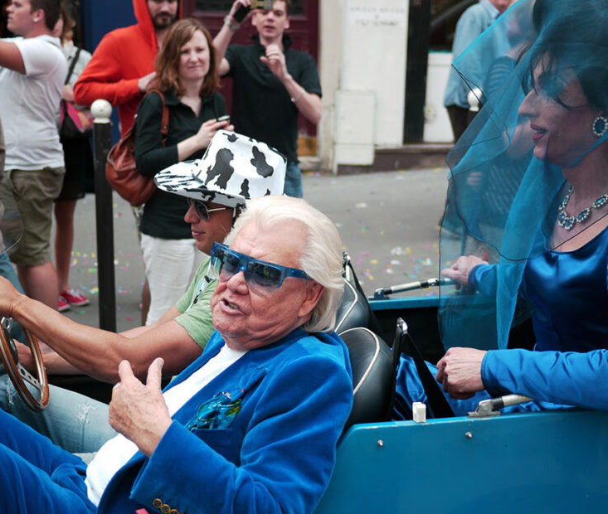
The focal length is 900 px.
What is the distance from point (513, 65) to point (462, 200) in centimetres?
37

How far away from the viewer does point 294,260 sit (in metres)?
2.06

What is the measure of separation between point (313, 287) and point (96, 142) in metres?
2.59

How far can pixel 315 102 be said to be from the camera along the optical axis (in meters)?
5.43

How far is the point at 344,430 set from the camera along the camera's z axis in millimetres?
2031

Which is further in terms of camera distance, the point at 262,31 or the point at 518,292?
the point at 262,31

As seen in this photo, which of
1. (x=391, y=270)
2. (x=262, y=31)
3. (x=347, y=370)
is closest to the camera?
(x=347, y=370)

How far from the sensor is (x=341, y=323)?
259 cm

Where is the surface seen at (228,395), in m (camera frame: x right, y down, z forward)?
(-0.17, 0.31, 2.02)

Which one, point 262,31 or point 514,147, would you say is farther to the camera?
point 262,31

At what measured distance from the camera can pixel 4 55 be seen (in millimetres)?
4914

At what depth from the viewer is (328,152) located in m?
10.5

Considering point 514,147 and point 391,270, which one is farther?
point 391,270

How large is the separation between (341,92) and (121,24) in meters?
2.51

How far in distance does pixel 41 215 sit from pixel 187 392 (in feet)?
11.6

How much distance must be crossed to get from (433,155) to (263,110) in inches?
221

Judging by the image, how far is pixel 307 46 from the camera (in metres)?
10.2

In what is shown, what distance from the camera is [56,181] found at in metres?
5.44

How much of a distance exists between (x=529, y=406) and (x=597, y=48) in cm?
89

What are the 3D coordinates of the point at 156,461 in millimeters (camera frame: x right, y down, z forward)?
(-296, 409, 1792)

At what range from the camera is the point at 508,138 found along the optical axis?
2368 millimetres

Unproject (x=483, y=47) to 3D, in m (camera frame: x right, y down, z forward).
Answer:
(0.49, -0.57, 2.47)

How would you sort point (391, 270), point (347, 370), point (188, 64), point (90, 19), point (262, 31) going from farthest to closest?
1. point (90, 19)
2. point (391, 270)
3. point (262, 31)
4. point (188, 64)
5. point (347, 370)
